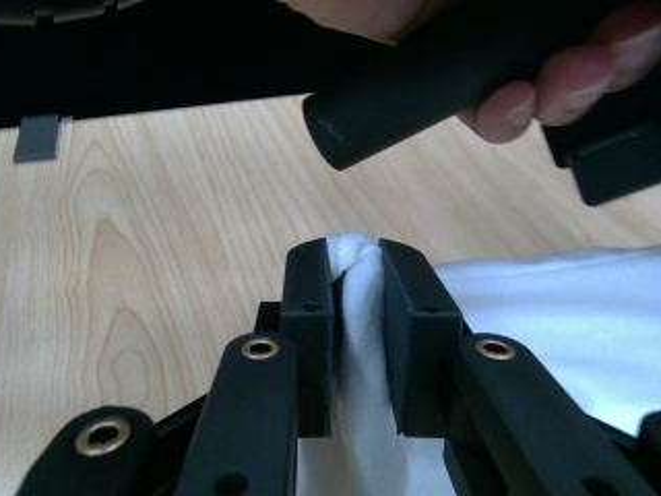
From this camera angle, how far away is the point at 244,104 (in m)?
0.303

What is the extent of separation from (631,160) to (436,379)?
7.7cm

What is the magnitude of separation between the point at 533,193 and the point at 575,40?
0.173 metres

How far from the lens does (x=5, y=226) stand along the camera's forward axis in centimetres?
20.4

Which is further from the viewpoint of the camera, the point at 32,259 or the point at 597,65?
the point at 32,259

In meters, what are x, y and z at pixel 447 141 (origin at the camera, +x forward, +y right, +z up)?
(0.294, 0.075, 0.069)

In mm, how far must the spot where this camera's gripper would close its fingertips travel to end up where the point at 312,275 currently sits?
28

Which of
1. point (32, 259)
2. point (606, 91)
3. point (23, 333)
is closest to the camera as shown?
point (606, 91)

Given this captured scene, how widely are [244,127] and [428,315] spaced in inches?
9.40

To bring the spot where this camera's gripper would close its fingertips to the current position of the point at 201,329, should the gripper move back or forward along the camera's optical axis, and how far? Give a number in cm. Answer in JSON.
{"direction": "forward", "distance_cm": 6.3}

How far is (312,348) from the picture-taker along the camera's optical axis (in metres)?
0.073

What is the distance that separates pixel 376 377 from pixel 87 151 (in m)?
0.235

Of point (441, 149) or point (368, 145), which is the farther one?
point (441, 149)

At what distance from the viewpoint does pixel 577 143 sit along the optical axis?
113mm

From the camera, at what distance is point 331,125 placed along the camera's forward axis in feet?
0.397

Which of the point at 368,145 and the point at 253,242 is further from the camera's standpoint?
the point at 253,242

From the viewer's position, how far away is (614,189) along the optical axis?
11.4cm

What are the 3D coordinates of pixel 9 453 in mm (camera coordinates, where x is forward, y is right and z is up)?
(136, -102, -65)

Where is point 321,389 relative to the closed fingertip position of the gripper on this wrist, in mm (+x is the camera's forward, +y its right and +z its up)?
(-39, -5, -17)

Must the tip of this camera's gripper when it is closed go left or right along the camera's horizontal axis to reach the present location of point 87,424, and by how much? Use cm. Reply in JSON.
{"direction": "left", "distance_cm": 3.3}

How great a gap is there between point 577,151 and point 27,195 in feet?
0.787

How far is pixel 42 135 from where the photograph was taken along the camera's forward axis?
25.4 cm

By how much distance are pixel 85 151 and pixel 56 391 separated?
0.151 m

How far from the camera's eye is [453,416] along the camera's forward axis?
2.86 inches

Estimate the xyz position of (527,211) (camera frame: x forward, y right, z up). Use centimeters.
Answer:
(25.0, 10.7, 2.0)

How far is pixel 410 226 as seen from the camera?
23.2cm

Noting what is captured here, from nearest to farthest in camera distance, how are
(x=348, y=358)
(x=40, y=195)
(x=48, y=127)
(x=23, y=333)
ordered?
(x=348, y=358) → (x=23, y=333) → (x=40, y=195) → (x=48, y=127)
